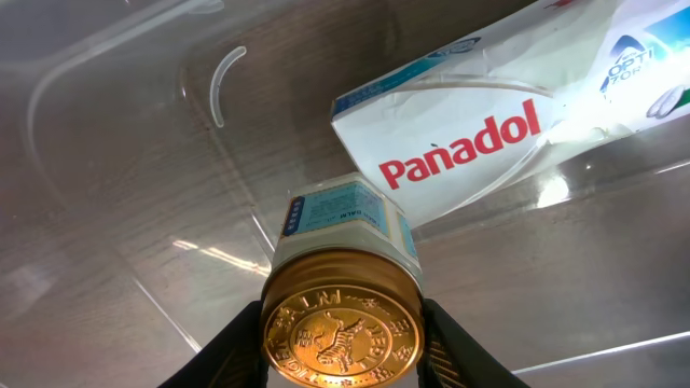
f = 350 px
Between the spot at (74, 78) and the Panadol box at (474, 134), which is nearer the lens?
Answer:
the Panadol box at (474, 134)
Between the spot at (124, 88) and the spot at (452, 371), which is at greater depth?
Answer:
the spot at (124, 88)
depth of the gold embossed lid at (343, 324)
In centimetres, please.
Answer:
approximately 7.8 cm
